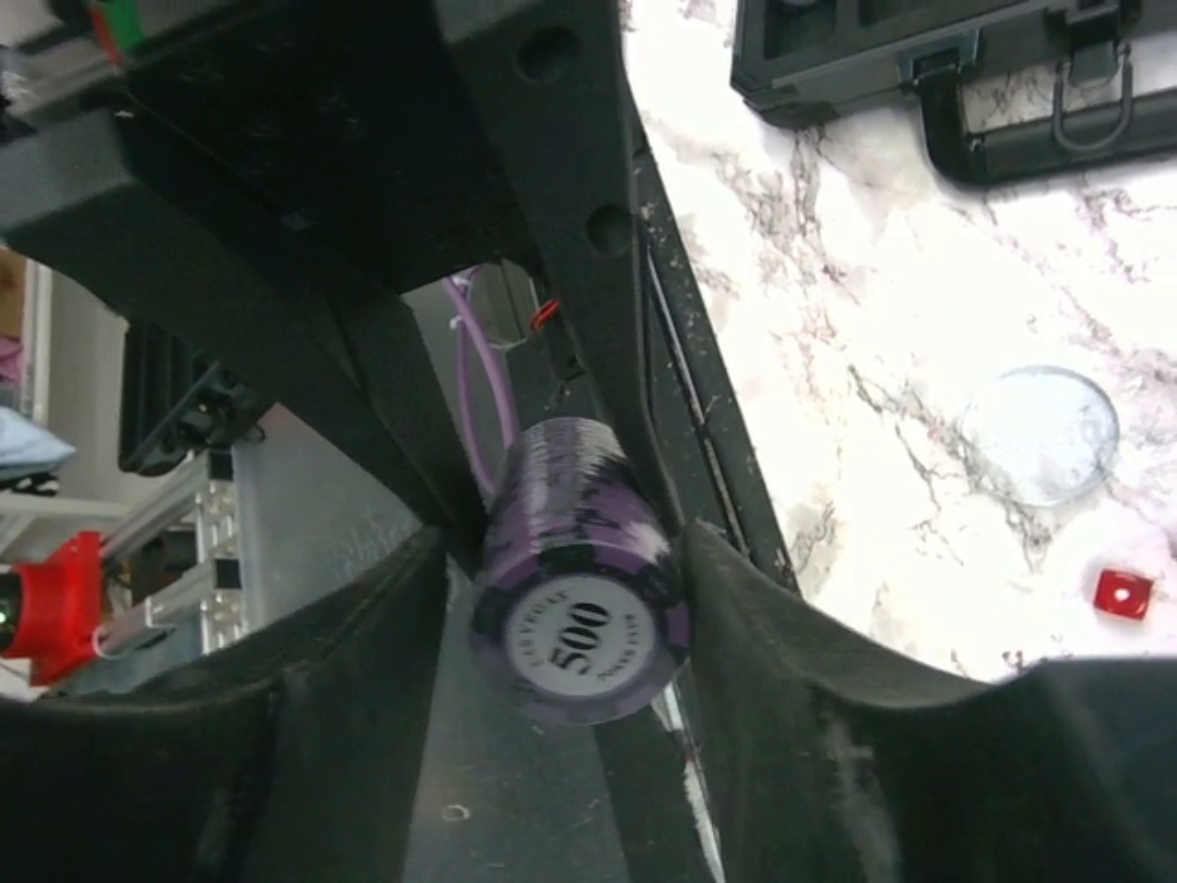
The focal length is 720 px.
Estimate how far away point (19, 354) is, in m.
1.926
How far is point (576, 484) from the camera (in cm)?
14.6
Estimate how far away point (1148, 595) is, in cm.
28.3
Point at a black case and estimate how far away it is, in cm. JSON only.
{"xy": [828, 59], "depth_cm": 35.9}
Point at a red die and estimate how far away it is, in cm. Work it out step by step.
Pixel: (1122, 593)
Opposite edges: (1117, 615), (1128, 573)
Span in pixels = √((1128 − 1117)² + (615 − 573)²) = 43 px
Actual span ≈ 1.8 cm
Depth = focal length × actual span / span in pixels = 720 × 1.8 / 43 = 30.1 cm
